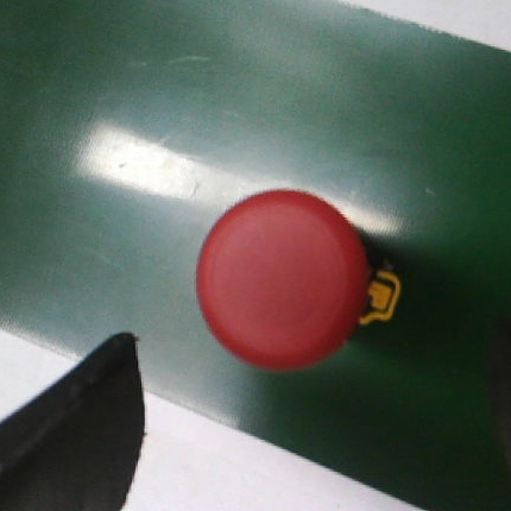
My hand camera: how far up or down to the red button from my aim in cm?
1.7 centimetres up
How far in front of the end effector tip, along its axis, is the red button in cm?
about 1.1 centimetres
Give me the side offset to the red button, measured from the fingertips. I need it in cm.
0.9 centimetres left
